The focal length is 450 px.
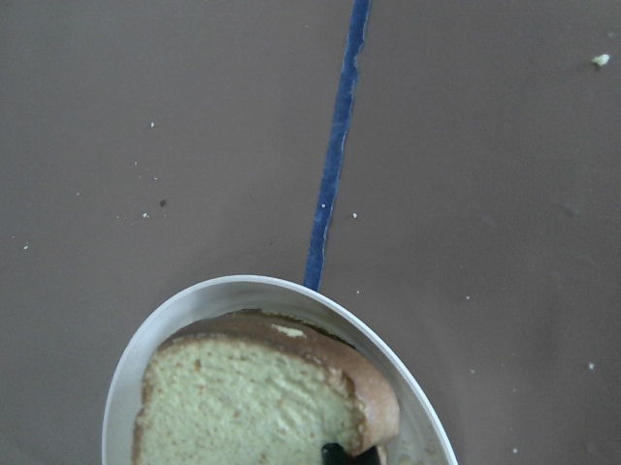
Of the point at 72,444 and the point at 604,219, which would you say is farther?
the point at 72,444

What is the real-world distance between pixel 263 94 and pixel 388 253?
4.47 inches

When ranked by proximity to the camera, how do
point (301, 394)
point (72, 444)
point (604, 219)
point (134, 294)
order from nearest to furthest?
1. point (301, 394)
2. point (604, 219)
3. point (134, 294)
4. point (72, 444)

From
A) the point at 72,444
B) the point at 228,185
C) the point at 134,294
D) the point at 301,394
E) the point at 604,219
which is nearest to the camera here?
the point at 301,394

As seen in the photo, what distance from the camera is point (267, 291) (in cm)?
22.2

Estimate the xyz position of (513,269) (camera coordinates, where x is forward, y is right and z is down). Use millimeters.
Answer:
(191, 86, 17)

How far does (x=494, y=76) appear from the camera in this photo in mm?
197

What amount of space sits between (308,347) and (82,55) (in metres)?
0.285

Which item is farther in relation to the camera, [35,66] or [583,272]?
[35,66]

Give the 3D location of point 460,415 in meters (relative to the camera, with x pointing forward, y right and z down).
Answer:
(0.199, 0.066, 0.082)

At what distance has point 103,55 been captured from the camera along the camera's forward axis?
0.311 meters

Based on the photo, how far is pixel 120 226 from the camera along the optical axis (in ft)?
0.977

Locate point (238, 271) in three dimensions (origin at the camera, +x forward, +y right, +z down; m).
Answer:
(0.254, -0.042, 0.023)

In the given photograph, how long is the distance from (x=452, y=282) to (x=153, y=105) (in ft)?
0.698

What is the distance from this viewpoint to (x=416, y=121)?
21.2 cm

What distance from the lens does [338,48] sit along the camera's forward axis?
0.757 feet

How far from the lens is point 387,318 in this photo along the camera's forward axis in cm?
21.5

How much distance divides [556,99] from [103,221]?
275 millimetres

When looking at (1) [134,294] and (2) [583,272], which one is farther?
(1) [134,294]

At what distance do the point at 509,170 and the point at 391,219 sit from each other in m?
0.056

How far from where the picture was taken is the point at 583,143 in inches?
7.13

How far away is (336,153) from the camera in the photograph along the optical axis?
0.230 meters

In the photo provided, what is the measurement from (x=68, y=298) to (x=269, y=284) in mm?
184
